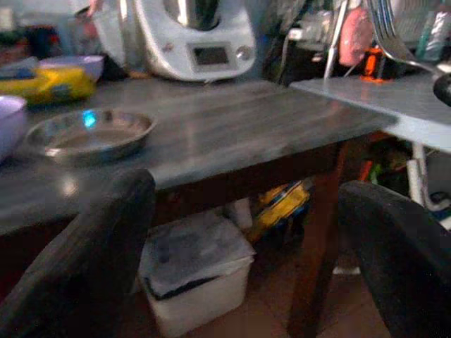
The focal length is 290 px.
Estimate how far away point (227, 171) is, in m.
0.359
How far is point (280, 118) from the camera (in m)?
0.488
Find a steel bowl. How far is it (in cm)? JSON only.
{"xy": [89, 136], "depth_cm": 38.3}
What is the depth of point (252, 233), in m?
0.990
